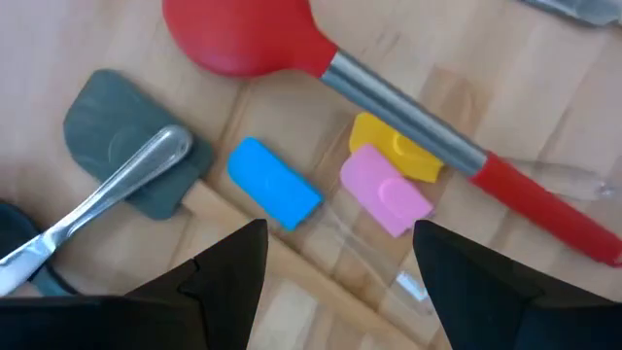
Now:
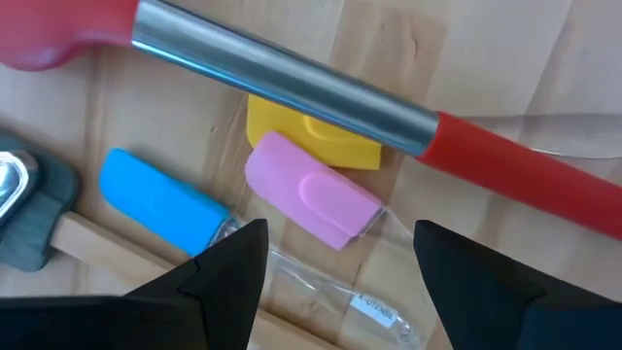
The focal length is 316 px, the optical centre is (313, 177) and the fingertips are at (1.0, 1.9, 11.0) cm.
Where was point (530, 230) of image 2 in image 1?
[529, 239]
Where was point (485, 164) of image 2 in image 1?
[511, 188]
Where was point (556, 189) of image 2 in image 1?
[552, 212]
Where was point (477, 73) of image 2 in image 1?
[510, 129]
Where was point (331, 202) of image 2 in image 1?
[399, 200]
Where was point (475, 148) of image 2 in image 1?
[507, 177]
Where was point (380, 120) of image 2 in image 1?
[453, 149]
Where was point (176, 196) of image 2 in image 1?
[288, 179]
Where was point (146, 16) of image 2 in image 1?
[338, 63]
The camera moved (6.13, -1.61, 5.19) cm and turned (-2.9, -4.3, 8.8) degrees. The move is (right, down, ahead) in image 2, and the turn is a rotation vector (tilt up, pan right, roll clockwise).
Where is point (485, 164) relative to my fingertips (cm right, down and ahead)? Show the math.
In image 1: (511, 188)
Lens distortion: small
With the camera's turn undone = (511, 188) rotated by (2.9, 4.3, -8.8) degrees = (544, 138)
Disparity in x = 544 - 485 = 59 px
Pixels from centre = 544 - 313 = 231 px
Depth = (focal length · move right - pixels from centre · move ahead) / disparity = (316 · 6.13 - 231 · 5.19) / 59 = (1937.08 - 1198.89) / 59 = 738.19 / 59 = 12.5 cm
Right of the camera = (x - centre x) · depth / focal length = (485 - 313) · 12.5 / 316 = 6.8 cm
Down from the camera = (y - centre y) · depth / focal length = (164 - 177) · 12.5 / 316 = -0.5 cm
From the fingertips = (right, down, depth) - fingertips = (6.8, -0.5, 12.5) - (1.0, 1.9, 11.0) = (5.8, -2.4, 1.5) cm
Between the fingers? no
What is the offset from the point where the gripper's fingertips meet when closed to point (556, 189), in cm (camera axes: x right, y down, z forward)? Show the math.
In image 1: (552, 212)
Lens distortion: small
With the camera's turn undone = (552, 212) rotated by (2.9, 4.3, -8.8) degrees = (593, 157)
Disparity in x = 593 - 556 = 37 px
Pixels from centre = 593 - 313 = 280 px
Depth = (focal length · move right - pixels from centre · move ahead) / disparity = (316 · 6.13 - 280 · 5.19) / 37 = (1937.08 - 1453.2) / 37 = 483.88 / 37 = 13.1 cm
Right of the camera = (x - centre x) · depth / focal length = (556 - 313) · 13.1 / 316 = 10.1 cm
Down from the camera = (y - centre y) · depth / focal length = (189 - 177) · 13.1 / 316 = 0.5 cm
From the fingertips = (right, down, depth) - fingertips = (10.1, 0.5, 13.1) - (1.0, 1.9, 11.0) = (9.1, -1.4, 2.1) cm
Between the fingers? no
